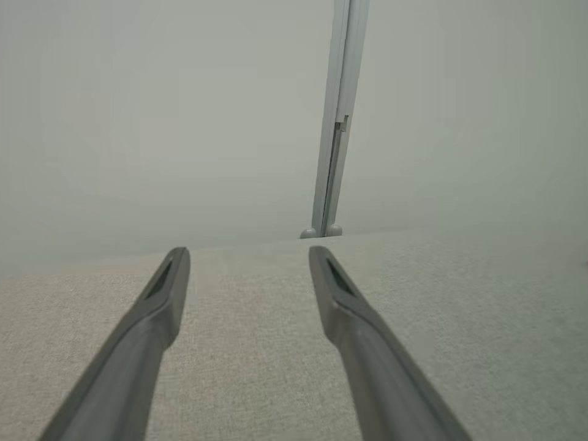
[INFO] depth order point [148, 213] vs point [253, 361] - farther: Point [148, 213]
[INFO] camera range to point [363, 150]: 73.2 cm
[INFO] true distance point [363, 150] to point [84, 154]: 59.5 cm
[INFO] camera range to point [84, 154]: 53.4 cm
